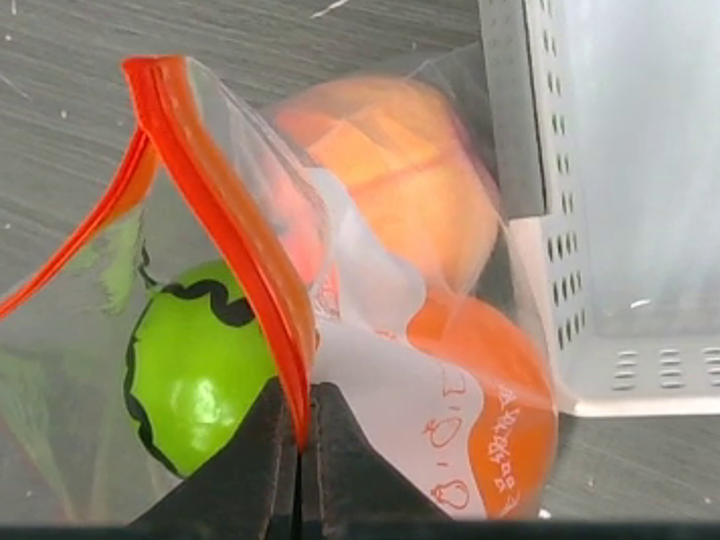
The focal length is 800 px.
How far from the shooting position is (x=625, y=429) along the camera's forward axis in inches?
12.98

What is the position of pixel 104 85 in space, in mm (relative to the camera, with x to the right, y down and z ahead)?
(-132, -94, 404)

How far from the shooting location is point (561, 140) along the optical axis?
293 millimetres

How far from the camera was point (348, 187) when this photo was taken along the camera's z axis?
0.728 ft

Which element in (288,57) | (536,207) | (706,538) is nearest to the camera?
(706,538)

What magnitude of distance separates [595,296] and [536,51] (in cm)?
11.1

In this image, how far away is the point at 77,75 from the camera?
0.409 m

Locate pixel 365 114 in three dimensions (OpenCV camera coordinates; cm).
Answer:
(0.1, -4.6, 24.0)

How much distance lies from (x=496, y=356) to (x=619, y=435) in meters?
0.125

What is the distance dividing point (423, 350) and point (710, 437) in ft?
0.559

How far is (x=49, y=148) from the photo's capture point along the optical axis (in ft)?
1.376

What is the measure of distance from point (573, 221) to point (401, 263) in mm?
107

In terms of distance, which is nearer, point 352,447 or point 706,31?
point 352,447

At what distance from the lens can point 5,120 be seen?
42.8 centimetres

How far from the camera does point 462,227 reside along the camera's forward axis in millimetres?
238

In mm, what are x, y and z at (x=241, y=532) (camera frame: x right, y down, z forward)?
(-12, 26, 77)

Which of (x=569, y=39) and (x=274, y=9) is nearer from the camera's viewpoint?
(x=569, y=39)

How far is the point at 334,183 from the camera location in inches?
8.64

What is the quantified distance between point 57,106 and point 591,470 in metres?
0.319

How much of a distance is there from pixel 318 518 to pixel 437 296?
0.483ft

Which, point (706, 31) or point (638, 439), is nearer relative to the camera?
point (706, 31)

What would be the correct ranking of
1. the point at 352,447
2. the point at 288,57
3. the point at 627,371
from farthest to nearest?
the point at 288,57 > the point at 627,371 > the point at 352,447

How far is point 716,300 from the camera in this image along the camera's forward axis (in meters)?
0.313
